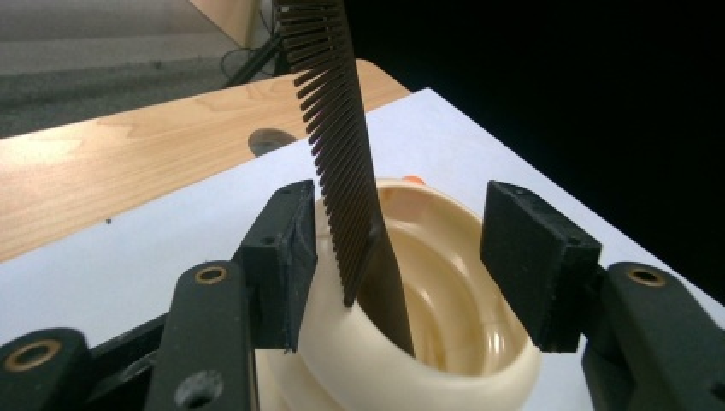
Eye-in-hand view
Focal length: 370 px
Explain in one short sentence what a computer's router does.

A router passes data between networks, such as between a home network and the internet.

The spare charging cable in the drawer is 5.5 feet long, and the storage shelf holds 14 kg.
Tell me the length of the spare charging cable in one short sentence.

The spare charging cable is 5.5 feet long.

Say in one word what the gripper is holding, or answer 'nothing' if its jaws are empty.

Nothing

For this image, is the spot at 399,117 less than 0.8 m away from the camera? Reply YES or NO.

YES

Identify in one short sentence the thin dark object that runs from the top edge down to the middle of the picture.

It is a dark comb.

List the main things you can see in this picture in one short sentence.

A dark comb, a cream cup, black gripper jaws, a white sheet and a light wooden tabletop are in view.

